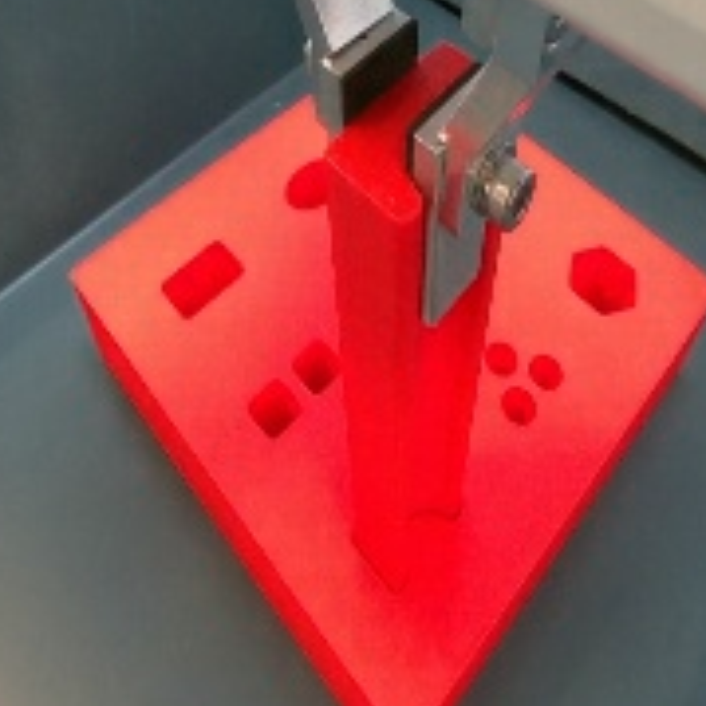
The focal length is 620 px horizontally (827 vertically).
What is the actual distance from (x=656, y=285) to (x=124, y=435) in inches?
10.67

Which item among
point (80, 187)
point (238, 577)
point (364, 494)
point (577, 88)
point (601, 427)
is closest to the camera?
point (364, 494)

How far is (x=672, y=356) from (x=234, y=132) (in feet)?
0.980

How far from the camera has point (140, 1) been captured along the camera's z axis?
0.374 m

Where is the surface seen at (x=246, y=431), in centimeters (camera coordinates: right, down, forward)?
(-4.4, 2.5, 25.7)

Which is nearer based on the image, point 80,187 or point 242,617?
point 242,617

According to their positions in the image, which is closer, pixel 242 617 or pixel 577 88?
pixel 242 617

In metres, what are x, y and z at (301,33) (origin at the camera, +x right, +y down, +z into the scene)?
(-0.038, -0.177, 0.461)

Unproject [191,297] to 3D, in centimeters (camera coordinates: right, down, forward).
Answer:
(-8.1, -2.1, 31.3)

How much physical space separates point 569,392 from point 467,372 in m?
0.106

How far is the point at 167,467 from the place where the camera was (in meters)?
0.306

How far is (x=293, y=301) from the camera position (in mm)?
291

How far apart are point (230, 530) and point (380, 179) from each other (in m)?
0.173

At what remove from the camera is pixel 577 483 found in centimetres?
24.5

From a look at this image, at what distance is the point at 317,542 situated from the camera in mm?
233

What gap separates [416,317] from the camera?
0.147 metres

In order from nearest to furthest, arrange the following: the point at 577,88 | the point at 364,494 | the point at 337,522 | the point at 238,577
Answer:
the point at 364,494 < the point at 337,522 < the point at 238,577 < the point at 577,88

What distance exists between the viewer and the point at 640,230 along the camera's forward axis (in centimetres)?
31.4

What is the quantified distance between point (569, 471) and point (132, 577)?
19.6cm

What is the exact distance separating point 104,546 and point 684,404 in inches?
11.76

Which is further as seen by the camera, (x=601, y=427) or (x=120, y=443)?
(x=120, y=443)

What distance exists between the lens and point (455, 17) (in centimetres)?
50.4

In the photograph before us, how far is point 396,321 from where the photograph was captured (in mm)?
142
